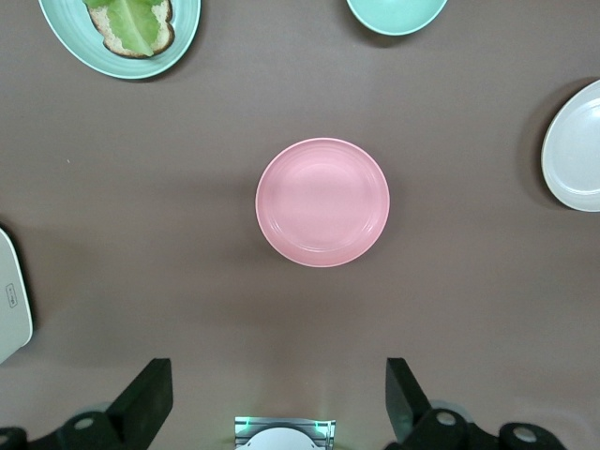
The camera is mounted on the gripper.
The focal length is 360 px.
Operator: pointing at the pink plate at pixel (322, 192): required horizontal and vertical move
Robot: 39 millimeters right and 83 millimeters up to line up with the pink plate at pixel (322, 192).
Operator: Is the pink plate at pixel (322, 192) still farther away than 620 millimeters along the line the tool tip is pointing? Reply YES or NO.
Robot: NO
